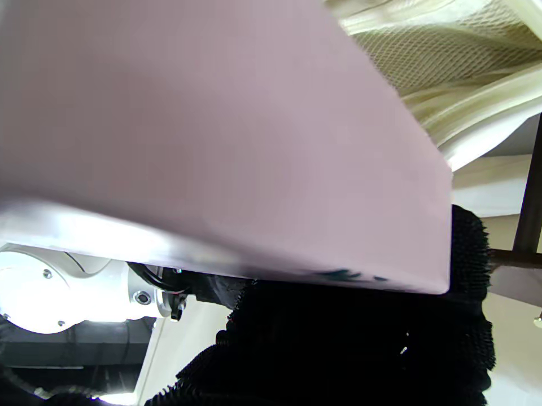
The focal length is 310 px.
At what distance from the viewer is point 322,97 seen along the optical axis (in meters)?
0.066

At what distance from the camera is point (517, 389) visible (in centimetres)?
34.9

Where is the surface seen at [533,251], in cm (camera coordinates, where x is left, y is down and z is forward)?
(-19.3, 3.6, 22.6)

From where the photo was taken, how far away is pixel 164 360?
2.693 ft

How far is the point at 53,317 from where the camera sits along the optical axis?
0.745 ft

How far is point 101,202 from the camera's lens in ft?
0.142

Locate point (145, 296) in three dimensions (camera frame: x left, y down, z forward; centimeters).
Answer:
(9.5, 7.1, 22.9)

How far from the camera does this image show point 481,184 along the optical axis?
18.89 inches

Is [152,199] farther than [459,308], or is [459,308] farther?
[459,308]

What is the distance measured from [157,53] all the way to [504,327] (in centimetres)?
48.3

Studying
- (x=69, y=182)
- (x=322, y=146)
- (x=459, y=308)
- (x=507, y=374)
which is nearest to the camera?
(x=69, y=182)

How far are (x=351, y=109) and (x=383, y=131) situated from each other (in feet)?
0.040

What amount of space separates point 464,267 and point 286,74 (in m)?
0.082

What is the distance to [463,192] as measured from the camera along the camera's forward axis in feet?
1.630

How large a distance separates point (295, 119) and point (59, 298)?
9.49 inches

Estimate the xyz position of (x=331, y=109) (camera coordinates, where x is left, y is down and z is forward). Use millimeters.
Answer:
(-13, -20, 68)

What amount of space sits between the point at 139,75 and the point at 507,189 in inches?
21.54

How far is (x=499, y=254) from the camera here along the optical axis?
239 millimetres

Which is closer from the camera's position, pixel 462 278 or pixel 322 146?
pixel 322 146

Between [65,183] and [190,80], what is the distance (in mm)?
24

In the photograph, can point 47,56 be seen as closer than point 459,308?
Yes

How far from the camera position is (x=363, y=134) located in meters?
0.074

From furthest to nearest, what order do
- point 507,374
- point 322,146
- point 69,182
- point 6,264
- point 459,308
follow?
point 507,374, point 6,264, point 459,308, point 322,146, point 69,182
